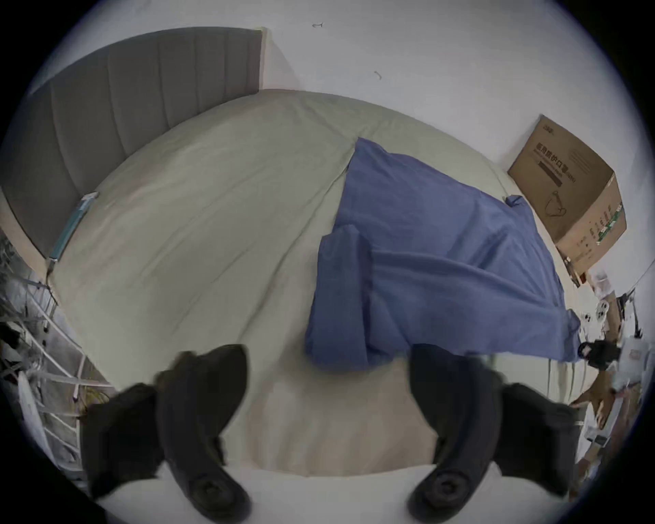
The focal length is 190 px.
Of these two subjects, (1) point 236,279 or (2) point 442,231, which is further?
(2) point 442,231

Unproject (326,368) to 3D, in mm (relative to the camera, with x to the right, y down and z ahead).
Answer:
(-1, 81, 136)

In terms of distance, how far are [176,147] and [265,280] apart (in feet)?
1.301

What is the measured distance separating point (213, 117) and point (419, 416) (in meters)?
0.750

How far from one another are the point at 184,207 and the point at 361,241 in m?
0.223

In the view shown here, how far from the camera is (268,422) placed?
106 mm

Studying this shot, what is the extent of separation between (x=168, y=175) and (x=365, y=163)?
13.59 inches

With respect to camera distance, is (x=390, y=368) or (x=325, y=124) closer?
(x=390, y=368)

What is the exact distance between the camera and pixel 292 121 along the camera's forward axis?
1.300 feet

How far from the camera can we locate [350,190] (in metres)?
0.257

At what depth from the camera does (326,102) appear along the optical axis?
591 mm

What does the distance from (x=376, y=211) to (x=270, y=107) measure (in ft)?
1.753

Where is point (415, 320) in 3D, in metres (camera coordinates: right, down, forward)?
(0.079, 0.052, 0.160)

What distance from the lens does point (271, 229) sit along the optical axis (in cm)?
19.9

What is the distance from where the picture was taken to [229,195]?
0.720 feet

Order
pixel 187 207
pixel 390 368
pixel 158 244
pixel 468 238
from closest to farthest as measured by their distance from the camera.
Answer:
pixel 390 368
pixel 158 244
pixel 187 207
pixel 468 238

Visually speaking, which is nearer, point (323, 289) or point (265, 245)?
point (323, 289)

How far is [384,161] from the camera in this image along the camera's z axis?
331 millimetres

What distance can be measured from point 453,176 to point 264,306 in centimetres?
49.9

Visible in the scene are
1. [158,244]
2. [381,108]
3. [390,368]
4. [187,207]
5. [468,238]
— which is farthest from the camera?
[381,108]

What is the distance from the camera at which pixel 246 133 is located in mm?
332

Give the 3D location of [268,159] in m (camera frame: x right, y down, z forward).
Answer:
(-0.096, -0.168, 0.277)

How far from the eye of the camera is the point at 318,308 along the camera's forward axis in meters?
0.155
